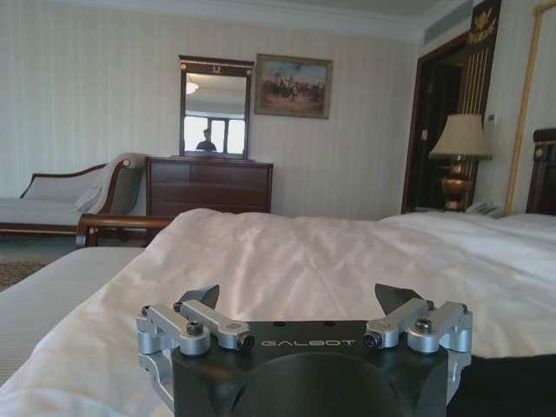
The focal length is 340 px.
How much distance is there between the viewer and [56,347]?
41.3 cm

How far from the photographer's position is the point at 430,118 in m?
3.703

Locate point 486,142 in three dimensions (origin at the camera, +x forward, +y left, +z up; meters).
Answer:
(2.654, -1.614, 0.546)

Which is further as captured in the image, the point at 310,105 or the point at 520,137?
the point at 310,105

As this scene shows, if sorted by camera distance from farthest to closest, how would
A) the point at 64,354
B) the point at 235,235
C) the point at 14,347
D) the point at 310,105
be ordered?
1. the point at 310,105
2. the point at 235,235
3. the point at 14,347
4. the point at 64,354

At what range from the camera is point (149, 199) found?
10.336 ft

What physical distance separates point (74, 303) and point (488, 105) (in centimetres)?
299.7

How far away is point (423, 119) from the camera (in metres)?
3.726

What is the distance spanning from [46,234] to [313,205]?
255.6 cm

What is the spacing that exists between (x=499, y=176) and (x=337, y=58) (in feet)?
6.792

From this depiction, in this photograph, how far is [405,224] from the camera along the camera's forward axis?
1690mm

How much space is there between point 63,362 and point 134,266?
15.65 inches

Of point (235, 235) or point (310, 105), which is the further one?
point (310, 105)

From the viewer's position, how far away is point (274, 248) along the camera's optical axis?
105.9cm

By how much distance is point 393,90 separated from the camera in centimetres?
379.5

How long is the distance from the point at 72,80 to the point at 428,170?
380.3 cm

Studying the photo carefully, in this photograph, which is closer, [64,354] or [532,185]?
[64,354]

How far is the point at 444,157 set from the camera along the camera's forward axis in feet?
8.701

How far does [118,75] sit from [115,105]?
0.301 metres

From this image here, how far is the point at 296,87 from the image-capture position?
3.644m

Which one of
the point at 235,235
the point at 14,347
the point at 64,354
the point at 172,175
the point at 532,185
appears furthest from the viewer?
the point at 172,175

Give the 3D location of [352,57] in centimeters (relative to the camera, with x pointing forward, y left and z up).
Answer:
(368.3, -78.2, 167.5)

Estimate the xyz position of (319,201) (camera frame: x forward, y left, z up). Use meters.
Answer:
(3.871, -0.445, 0.134)
